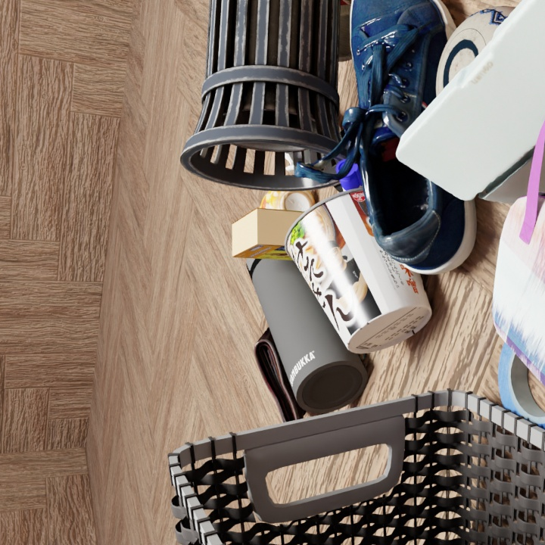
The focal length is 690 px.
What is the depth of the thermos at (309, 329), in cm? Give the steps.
Edges: (273, 259), (338, 409)
Real size across the view ≈ 19.6 cm
Size in pixels = √((338 - 273)² + (409 - 259)²) = 163 px
Depth = focal length × real size / size in pixels = 690 × 19.6 / 163 = 83.0 cm
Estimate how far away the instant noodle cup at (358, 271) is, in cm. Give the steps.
Edges: (316, 204), (402, 341)
Real size across the view ≈ 15.6 cm
Size in pixels = √((402 - 316)² + (341 - 204)²) = 162 px
Depth = focal length × real size / size in pixels = 690 × 15.6 / 162 = 66.4 cm
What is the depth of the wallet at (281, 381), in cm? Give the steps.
Edges: (260, 336), (297, 419)
Real size across the view ≈ 11.3 cm
Size in pixels = √((297 - 260)² + (419 - 336)²) = 91 px
Depth = focal length × real size / size in pixels = 690 × 11.3 / 91 = 85.7 cm
